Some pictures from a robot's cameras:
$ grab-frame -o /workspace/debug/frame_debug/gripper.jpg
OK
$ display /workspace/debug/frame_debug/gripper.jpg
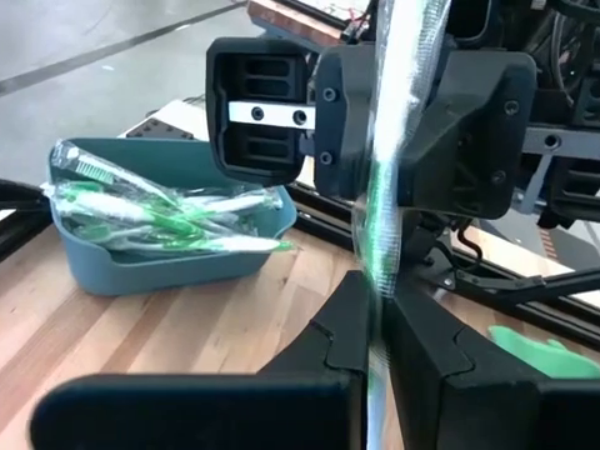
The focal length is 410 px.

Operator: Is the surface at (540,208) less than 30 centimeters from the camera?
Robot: yes
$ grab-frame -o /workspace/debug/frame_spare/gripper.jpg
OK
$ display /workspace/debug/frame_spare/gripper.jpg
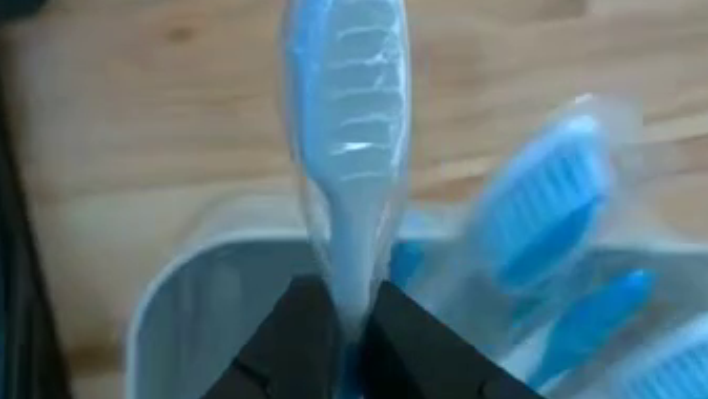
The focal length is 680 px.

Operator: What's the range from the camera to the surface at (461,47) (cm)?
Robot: 21.8 centimeters
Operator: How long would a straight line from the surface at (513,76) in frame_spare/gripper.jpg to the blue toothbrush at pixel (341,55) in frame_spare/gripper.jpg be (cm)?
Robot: 13.9 centimeters
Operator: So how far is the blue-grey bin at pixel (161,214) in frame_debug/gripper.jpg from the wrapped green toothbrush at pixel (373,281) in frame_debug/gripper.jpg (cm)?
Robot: 31.6 centimeters
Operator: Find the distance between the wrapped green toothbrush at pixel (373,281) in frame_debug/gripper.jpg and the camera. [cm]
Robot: 9.5 centimeters
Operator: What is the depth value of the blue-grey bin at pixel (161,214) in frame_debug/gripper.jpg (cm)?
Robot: 37.7 centimeters
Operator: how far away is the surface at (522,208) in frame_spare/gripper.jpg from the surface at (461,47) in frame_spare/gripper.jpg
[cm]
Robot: 10.7 centimeters
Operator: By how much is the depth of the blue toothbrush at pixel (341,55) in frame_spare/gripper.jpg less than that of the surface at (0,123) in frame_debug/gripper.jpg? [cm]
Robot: 181.3 centimeters
